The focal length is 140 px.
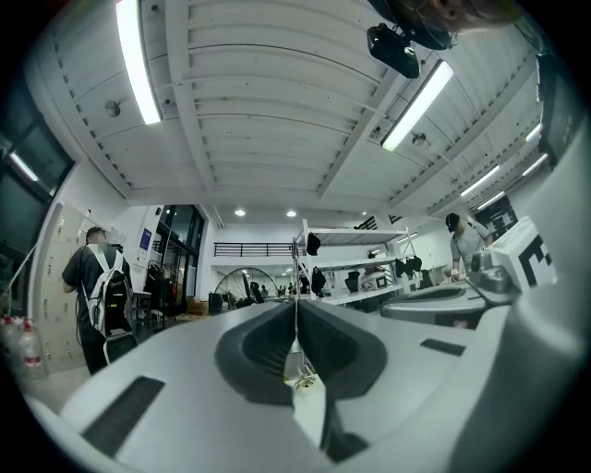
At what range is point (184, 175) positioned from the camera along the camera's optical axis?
1.781 meters

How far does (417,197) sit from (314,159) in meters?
3.030

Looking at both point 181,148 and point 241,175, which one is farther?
point 241,175

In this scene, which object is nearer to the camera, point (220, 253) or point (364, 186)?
point (364, 186)

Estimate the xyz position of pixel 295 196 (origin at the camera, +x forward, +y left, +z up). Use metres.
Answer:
(2.430, -0.022, 0.665)

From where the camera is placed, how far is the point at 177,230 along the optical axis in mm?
3951

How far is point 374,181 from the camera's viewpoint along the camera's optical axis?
2363 millimetres

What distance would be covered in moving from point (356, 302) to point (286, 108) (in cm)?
331.9

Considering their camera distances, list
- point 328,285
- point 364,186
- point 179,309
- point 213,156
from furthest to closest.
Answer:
point 328,285 > point 179,309 > point 364,186 > point 213,156

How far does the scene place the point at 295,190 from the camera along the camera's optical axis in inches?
96.53

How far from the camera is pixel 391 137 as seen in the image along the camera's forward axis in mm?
1178

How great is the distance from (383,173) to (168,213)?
18.562ft

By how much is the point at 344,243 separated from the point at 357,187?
1154mm

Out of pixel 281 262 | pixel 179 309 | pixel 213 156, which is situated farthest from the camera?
pixel 281 262

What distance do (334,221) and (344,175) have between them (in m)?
4.608

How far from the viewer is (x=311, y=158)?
6.118 ft

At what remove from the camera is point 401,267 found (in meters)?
1.672

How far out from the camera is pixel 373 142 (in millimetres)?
1586

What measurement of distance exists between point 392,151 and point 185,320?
6078 mm

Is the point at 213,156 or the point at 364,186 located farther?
the point at 364,186

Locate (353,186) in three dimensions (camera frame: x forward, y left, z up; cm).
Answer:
(248.3, -112.0, 91.1)

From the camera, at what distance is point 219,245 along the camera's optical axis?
22.562 ft

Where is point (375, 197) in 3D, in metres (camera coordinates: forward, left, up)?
(2.848, -1.823, 0.824)
